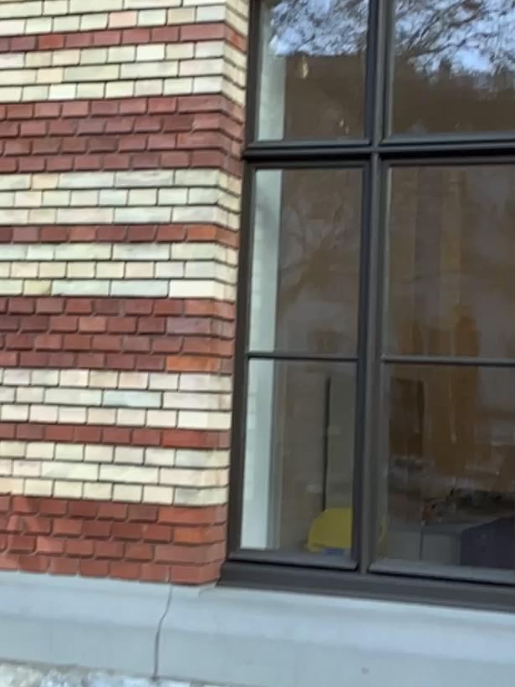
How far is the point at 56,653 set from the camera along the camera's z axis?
16.4 feet

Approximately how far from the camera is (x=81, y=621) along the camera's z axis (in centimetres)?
496

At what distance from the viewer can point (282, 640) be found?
186 inches

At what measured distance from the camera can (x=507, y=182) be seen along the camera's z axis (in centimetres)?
490

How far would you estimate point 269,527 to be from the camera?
5.07 m
